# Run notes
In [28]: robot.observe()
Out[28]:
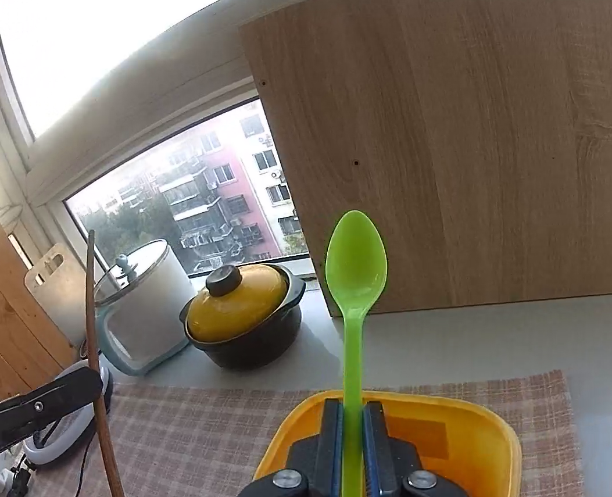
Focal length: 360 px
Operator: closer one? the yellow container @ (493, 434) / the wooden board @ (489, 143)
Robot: The yellow container
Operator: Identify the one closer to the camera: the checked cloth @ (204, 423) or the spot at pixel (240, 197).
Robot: The checked cloth @ (204, 423)
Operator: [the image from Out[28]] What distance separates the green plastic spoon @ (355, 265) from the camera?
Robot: ~5.7 inches
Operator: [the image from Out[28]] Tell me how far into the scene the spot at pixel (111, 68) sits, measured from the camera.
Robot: ~18.3 inches
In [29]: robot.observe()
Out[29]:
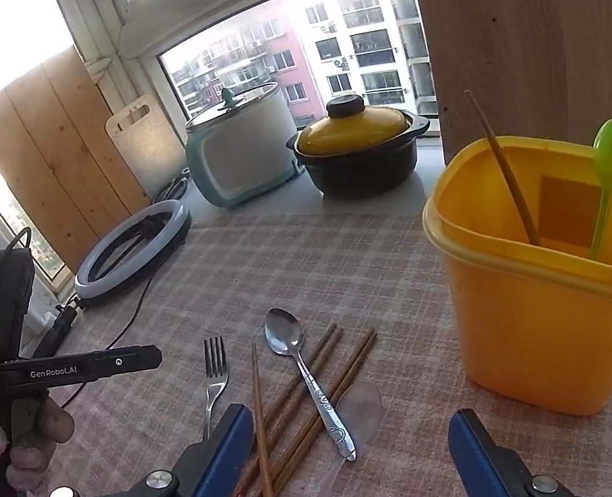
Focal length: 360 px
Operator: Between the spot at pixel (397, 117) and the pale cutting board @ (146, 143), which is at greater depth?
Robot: The pale cutting board @ (146, 143)
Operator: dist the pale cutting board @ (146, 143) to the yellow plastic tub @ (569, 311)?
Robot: ~32.8 inches
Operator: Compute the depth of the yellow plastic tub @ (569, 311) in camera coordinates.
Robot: ~4.7 inches
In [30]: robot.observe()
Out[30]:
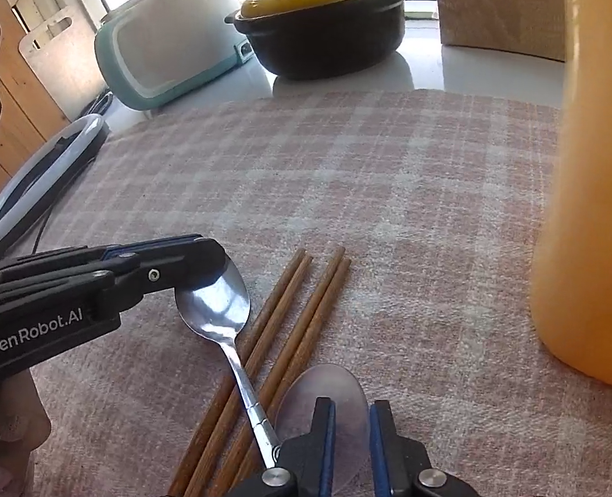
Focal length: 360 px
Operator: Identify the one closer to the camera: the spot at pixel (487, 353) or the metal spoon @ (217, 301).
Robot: The spot at pixel (487, 353)
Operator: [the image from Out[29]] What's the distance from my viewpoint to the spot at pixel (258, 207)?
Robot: ~21.4 inches
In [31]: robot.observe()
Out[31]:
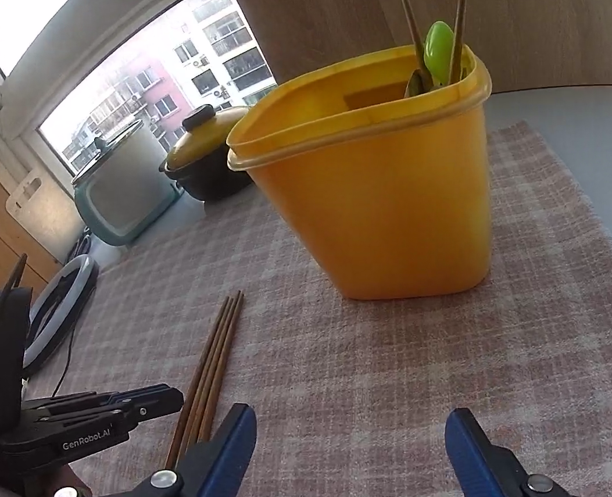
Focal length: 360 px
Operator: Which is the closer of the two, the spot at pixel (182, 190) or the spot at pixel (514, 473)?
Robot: The spot at pixel (514, 473)
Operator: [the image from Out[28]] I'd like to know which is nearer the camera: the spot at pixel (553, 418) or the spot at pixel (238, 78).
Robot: The spot at pixel (553, 418)
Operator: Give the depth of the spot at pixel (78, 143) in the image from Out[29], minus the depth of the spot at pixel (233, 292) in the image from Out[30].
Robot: 17.4 inches
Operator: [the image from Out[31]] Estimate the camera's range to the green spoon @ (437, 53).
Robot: ~7.3 inches
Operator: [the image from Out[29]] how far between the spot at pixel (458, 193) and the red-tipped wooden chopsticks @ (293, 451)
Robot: ~8.1 inches
